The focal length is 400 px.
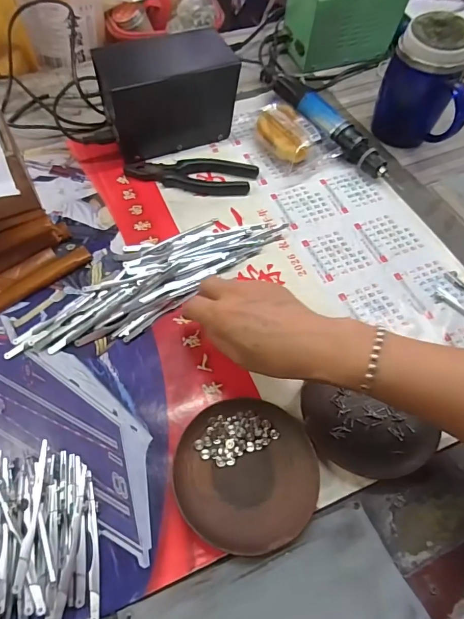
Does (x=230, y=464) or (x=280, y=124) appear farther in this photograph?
(x=280, y=124)

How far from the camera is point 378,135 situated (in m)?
0.60

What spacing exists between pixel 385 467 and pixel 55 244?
1.324 ft

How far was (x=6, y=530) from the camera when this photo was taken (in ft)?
0.97

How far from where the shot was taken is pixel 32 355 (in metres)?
0.39

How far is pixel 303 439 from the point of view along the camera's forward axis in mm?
341

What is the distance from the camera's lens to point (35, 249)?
441 mm

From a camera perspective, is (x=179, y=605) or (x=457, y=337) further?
(x=457, y=337)

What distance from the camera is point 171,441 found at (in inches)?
13.76

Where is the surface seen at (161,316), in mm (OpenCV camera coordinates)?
(-74, 7, 414)

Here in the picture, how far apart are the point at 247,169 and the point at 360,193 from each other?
0.15 meters

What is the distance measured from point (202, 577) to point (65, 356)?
22.9cm

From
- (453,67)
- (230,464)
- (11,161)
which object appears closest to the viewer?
(230,464)

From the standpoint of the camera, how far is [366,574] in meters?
0.29

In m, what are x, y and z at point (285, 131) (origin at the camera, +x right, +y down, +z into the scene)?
(0.068, -0.229, 0.524)

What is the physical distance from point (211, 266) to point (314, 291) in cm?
11.6

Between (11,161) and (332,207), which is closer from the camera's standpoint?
(11,161)

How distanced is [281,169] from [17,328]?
0.38m

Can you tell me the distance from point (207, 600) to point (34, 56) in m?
0.78

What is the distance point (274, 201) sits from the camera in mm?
516

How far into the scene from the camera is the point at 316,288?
44.8cm

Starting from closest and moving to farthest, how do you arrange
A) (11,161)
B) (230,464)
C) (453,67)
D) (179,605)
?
(179,605), (230,464), (11,161), (453,67)

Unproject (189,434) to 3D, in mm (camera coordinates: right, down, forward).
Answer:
(-37, 107, 343)
